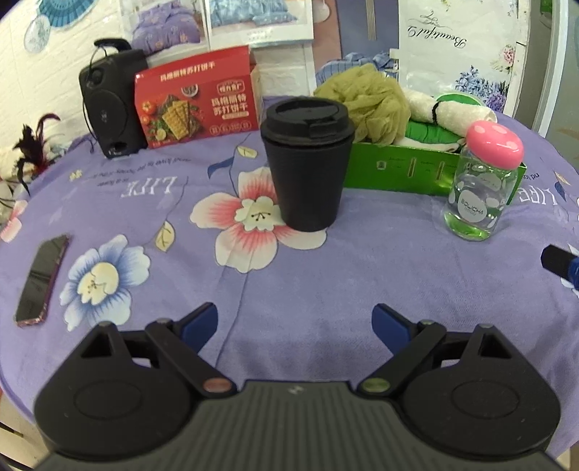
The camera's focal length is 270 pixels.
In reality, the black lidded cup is 0.074 meters wide.
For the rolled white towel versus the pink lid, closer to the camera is the pink lid.
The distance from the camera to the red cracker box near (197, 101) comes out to 0.406 meters.
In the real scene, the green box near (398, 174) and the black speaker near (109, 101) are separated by 0.524 meters, point to point.
